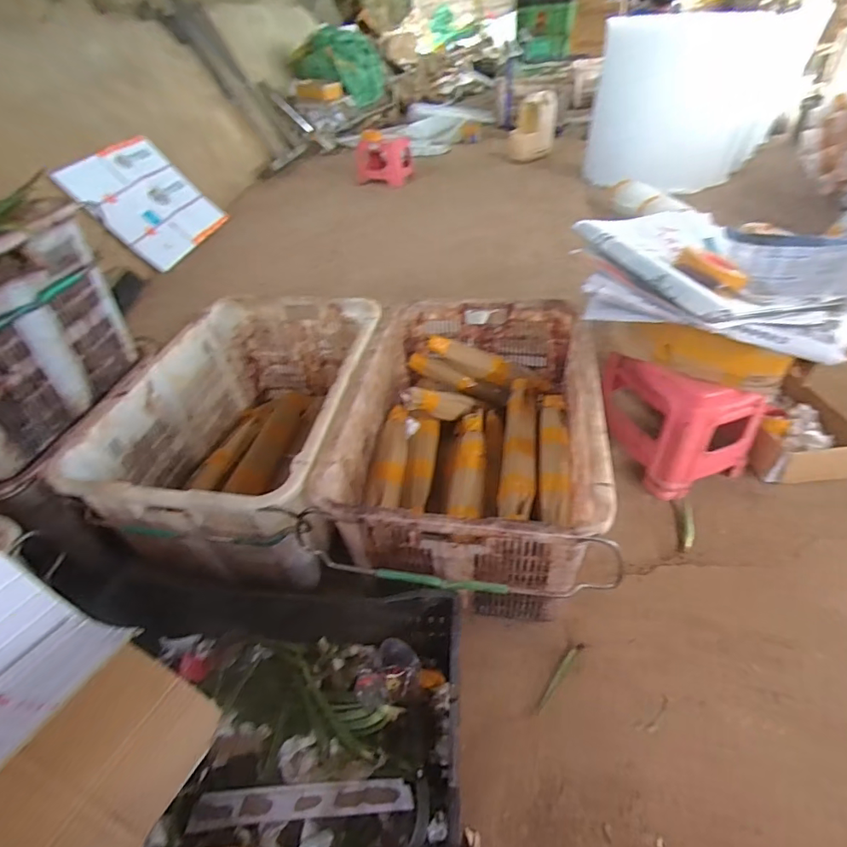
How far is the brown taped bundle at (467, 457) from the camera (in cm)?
101.1
